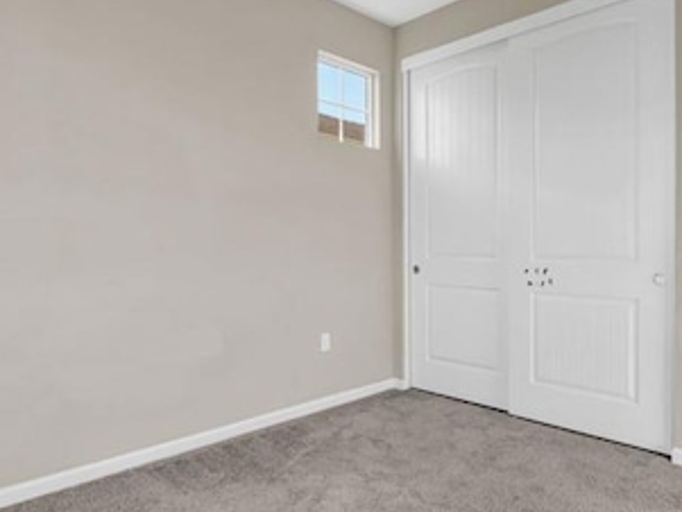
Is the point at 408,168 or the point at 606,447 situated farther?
the point at 408,168

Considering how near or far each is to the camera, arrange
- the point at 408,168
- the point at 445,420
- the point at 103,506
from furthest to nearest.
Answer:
the point at 408,168
the point at 445,420
the point at 103,506

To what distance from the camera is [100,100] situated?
8.91 ft

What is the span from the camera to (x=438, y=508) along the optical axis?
2.27 metres

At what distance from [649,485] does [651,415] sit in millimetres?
499

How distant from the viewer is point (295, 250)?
354 centimetres

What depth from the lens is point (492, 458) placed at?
2.76m

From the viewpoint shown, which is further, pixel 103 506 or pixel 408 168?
pixel 408 168

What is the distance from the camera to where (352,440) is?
3088mm

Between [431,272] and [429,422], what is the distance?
1.10 metres

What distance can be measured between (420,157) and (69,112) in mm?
2313

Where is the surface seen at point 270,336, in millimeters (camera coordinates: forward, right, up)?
(3404, -408, -489)

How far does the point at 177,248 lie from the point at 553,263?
2151mm

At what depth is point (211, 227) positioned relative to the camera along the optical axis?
123 inches

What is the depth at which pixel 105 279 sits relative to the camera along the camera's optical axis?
2.75 m

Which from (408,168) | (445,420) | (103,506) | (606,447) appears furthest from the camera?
(408,168)

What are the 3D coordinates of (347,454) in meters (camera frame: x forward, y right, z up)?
(2.89, 0.05, -1.04)

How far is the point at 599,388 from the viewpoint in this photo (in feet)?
9.83

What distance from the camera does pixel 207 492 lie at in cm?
251

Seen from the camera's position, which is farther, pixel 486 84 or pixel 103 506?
pixel 486 84

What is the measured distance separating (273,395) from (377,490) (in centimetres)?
113

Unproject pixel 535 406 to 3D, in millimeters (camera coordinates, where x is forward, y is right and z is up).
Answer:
(3299, 1213, -924)

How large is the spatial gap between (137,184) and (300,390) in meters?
1.61
